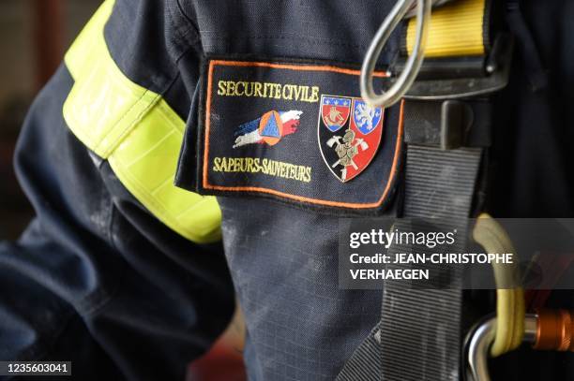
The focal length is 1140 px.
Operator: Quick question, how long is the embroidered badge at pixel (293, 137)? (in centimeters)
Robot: Roughly 11.6 cm at its longest.
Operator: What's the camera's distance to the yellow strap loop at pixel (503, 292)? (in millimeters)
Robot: Somewhere near 584 mm.
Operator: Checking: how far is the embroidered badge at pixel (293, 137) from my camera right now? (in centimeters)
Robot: 65.3 cm from the camera.
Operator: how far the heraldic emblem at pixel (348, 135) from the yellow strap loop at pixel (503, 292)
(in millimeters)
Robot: Roughly 124 mm.
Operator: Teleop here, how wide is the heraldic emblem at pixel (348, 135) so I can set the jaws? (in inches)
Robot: 1.4 in, roughly.
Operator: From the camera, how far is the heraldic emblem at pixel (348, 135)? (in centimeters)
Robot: It's 63.6 cm away.
